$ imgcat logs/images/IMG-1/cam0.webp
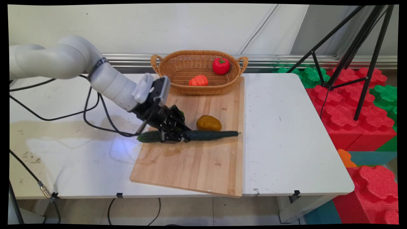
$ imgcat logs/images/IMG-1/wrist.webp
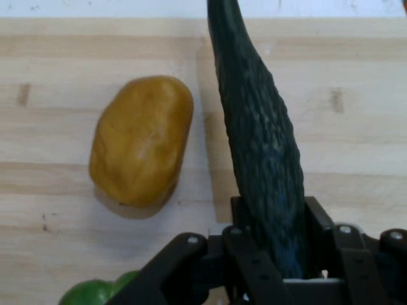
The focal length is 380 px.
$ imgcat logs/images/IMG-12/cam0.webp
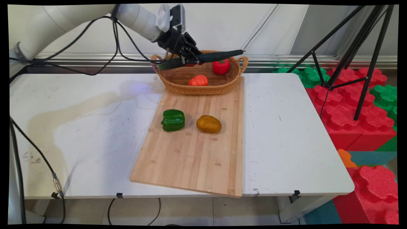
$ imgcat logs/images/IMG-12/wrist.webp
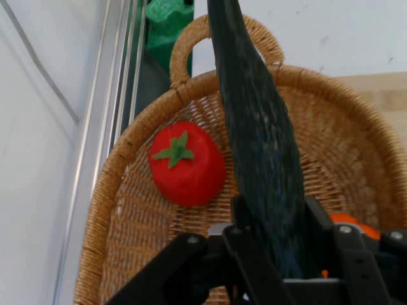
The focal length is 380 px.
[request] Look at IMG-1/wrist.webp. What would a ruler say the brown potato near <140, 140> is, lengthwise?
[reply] about 8.7 cm
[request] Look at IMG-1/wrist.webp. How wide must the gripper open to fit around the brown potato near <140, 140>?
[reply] about 5.8 cm
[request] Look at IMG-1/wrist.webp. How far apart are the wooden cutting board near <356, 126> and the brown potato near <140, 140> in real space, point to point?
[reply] about 16.0 cm
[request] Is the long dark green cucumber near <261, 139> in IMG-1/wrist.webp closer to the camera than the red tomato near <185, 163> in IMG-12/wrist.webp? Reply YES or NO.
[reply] YES
